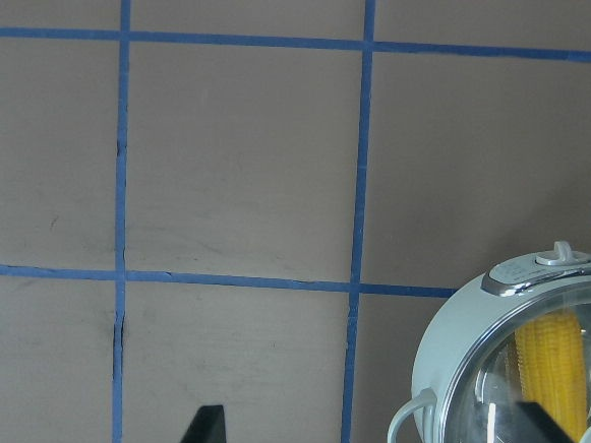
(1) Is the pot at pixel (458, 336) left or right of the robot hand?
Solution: right
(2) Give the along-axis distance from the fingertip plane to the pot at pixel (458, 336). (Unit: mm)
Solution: 209
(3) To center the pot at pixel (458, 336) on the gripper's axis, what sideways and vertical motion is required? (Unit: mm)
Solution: right 90, down 37
